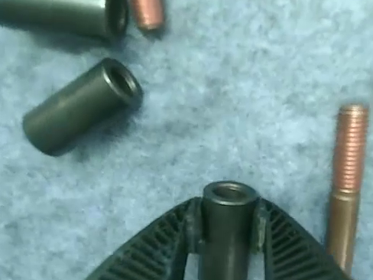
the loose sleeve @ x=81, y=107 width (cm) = 1.4
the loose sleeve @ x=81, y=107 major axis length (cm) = 3.7
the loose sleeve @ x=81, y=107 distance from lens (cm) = 10.2
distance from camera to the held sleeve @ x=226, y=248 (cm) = 11.2
